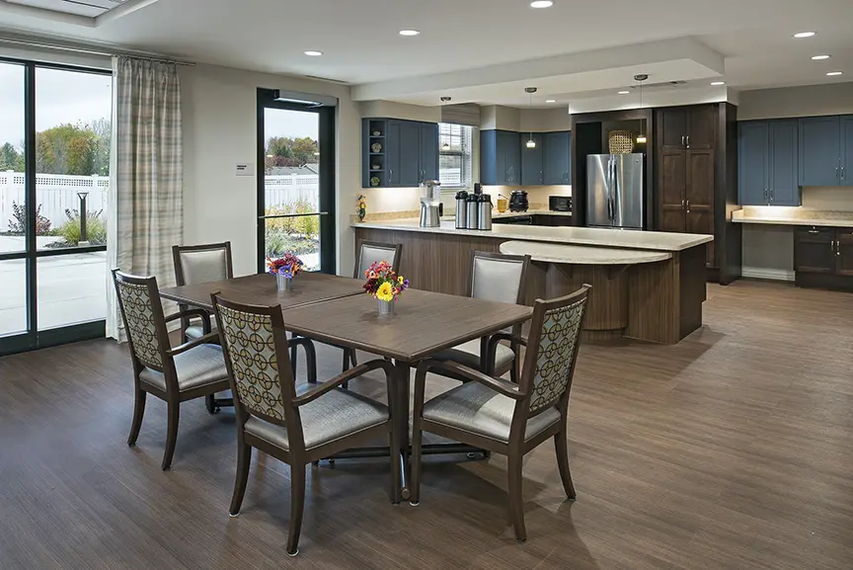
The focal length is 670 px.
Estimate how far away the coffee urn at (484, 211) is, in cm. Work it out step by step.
Endpoints: (485, 193), (484, 230)
Actual size ≈ 39.1 cm
Apparent size = √((485 − 484)² + (230 − 193)²) = 37 px
Depth = focal length × actual size / apparent size = 670 × 39.1 / 37 = 708.0 cm
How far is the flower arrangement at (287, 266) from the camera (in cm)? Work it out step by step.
Endpoints: (266, 264), (304, 264)
Actual size ≈ 22.9 cm
Apparent size = 304 − 266 = 38 px
Depth = focal length × actual size / apparent size = 670 × 22.9 / 38 = 403.8 cm
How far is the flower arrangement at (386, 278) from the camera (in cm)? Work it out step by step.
Endpoints: (367, 268), (398, 295)
Actual size ≈ 20.3 cm
Apparent size = √((398 − 367)² + (295 − 268)²) = 41 px
Depth = focal length × actual size / apparent size = 670 × 20.3 / 41 = 331.7 cm
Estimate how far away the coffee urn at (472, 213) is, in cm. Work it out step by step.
Endpoints: (472, 193), (472, 229)
Actual size ≈ 38.6 cm
Apparent size = 229 − 193 = 36 px
Depth = focal length × actual size / apparent size = 670 × 38.6 / 36 = 718.4 cm
